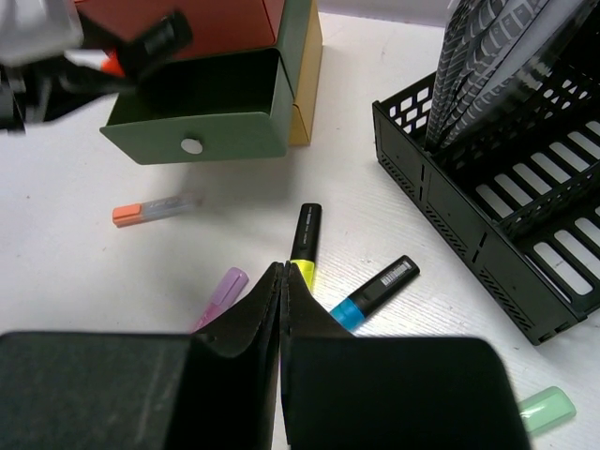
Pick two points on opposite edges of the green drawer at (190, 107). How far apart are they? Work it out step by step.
True size ≈ 19.4 cm
Edge pixels: (111, 112), (291, 101)
Apparent size = √((291 − 111)² + (112 − 101)²) = 180 px
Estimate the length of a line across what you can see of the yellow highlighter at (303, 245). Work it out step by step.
True size ≈ 2.5 cm
Edge pixels: (294, 244), (317, 247)
Apparent size = √((317 − 294)² + (247 − 244)²) = 23 px
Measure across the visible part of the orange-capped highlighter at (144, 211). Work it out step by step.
True size ≈ 11.9 cm
Edge pixels: (112, 218), (199, 201)
Apparent size = √((199 − 112)² + (218 − 201)²) = 89 px
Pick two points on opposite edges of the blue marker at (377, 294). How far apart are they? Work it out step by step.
True size ≈ 2.5 cm
Edge pixels: (367, 282), (384, 302)
Apparent size = √((384 − 367)² + (302 − 282)²) = 26 px
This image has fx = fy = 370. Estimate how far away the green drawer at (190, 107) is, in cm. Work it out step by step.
Distance from the camera = focal length × true size ÷ apparent size = 370 × 19.4 ÷ 180 = 39.9 cm
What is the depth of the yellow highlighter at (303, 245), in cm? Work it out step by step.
Distance from the camera = focal length × true size ÷ apparent size = 370 × 2.5 ÷ 23 = 40.2 cm
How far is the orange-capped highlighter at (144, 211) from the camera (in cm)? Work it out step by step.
Distance from the camera = focal length × true size ÷ apparent size = 370 × 11.9 ÷ 89 = 49.5 cm
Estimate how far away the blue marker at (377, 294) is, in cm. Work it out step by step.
Distance from the camera = focal length × true size ÷ apparent size = 370 × 2.5 ÷ 26 = 35.6 cm
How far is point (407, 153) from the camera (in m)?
0.349
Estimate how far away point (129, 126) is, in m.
0.357
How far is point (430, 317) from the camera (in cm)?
34.7
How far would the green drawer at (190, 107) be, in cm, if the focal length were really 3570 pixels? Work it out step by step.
Distance from the camera = focal length × true size ÷ apparent size = 3570 × 19.4 ÷ 180 = 384.8 cm
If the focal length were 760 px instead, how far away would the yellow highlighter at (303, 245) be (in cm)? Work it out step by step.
Distance from the camera = focal length × true size ÷ apparent size = 760 × 2.5 ÷ 23 = 82.6 cm
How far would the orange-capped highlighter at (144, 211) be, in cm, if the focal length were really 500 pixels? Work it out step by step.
Distance from the camera = focal length × true size ÷ apparent size = 500 × 11.9 ÷ 89 = 66.9 cm
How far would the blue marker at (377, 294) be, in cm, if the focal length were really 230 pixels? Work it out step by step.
Distance from the camera = focal length × true size ÷ apparent size = 230 × 2.5 ÷ 26 = 22.1 cm
